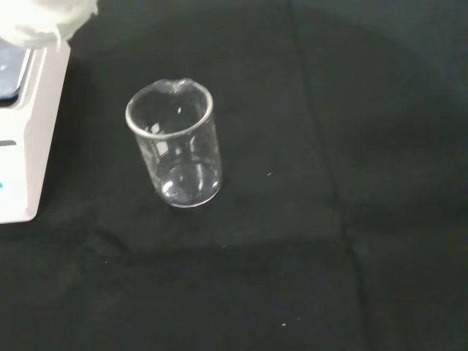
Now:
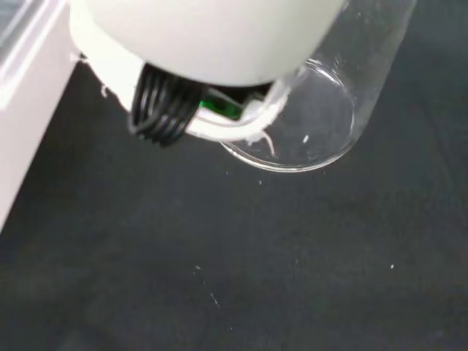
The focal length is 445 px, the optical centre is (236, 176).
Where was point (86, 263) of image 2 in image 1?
[92, 199]
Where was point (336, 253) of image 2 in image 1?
[236, 172]
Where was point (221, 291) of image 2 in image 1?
[169, 203]
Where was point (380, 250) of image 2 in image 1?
[262, 166]
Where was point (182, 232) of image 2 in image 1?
[145, 174]
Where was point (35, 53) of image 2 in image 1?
[37, 79]
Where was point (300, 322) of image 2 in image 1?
[213, 212]
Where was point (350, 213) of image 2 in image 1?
[246, 147]
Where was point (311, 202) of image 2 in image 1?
[222, 144]
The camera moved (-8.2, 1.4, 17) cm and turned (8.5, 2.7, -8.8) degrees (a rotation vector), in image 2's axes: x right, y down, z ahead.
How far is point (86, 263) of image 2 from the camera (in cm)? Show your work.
In image 1: (92, 199)
Lens distortion: small
With the camera's turn undone = (92, 199) rotated by (-8.5, -2.7, 8.8) degrees = (59, 242)
Shift in x = 59 - 86 = -27 px
Pixels from centre = 59 - 236 = -177 px
Depth = (focal length * move right - pixels from centre * move ahead) / shift = (445 * (-8.2) - (-177) * 17) / (-27) = (-3649 - (-3009)) / (-27) = -640 / (-27) = 23.7 cm
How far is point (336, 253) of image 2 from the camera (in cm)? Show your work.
In image 1: (236, 172)
Lens distortion: small
With the camera's turn undone = (236, 172) rotated by (-8.5, -2.7, 8.8) degrees = (210, 237)
Shift in x = 210 - 336 = -126 px
Pixels from centre = 210 - 236 = -26 px
Depth = (focal length * move right - pixels from centre * move ahead) / shift = (445 * (-8.2) - (-26) * 17) / (-126) = (-3649 - (-442)) / (-126) = -3207 / (-126) = 25.5 cm
